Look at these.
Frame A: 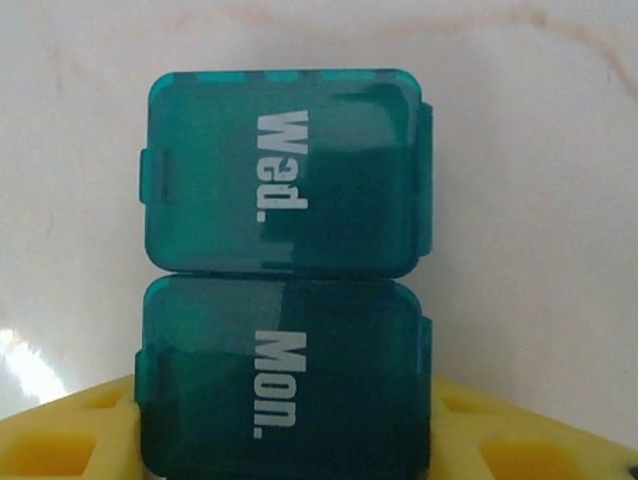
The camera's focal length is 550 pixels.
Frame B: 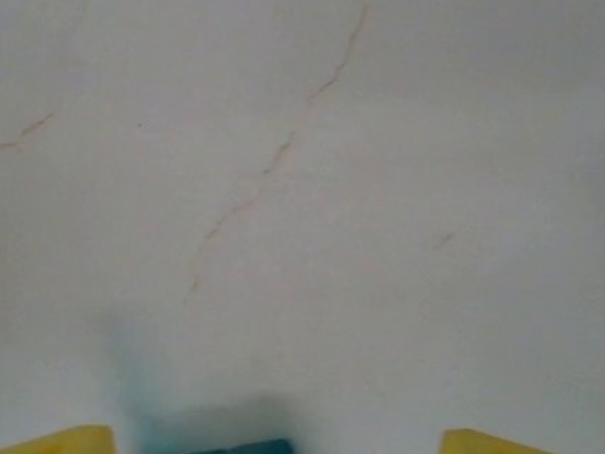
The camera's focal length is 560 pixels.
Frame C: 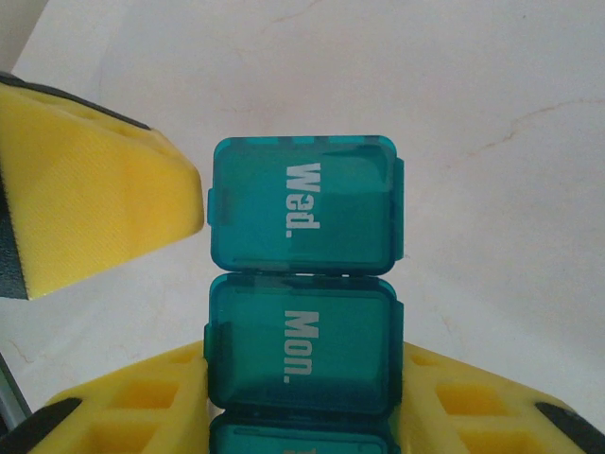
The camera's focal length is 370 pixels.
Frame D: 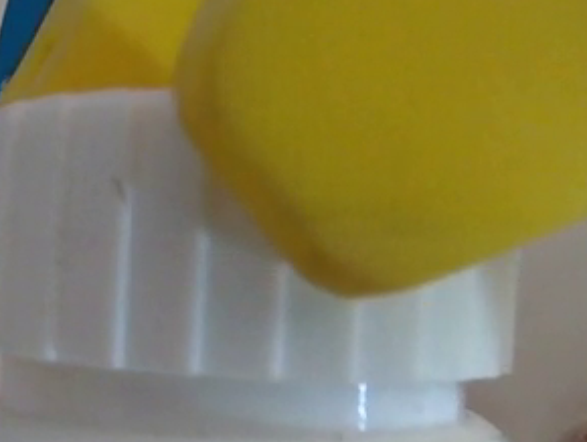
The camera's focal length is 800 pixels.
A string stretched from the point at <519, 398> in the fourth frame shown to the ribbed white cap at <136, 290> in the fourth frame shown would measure 68.3 cm.
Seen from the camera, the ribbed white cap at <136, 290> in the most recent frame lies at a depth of 5.2 cm.
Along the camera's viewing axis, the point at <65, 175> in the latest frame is 5.4 cm out.
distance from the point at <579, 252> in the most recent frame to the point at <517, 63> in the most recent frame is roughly 65.9 cm
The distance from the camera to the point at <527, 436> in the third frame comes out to 5.7 cm.
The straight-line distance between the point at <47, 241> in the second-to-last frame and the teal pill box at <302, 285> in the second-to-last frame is 5.5 cm.
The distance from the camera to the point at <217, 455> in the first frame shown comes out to 7.6 cm.
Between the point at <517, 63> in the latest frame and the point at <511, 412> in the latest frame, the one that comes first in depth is the point at <517, 63> in the latest frame.
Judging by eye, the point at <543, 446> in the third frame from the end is 15.0 cm from the camera.
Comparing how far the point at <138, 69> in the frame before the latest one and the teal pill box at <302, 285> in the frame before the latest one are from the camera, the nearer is the teal pill box at <302, 285> in the frame before the latest one.
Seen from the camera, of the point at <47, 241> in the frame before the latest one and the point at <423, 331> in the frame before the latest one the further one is the point at <423, 331> in the frame before the latest one.
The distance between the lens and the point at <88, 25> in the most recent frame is 8.4 cm.
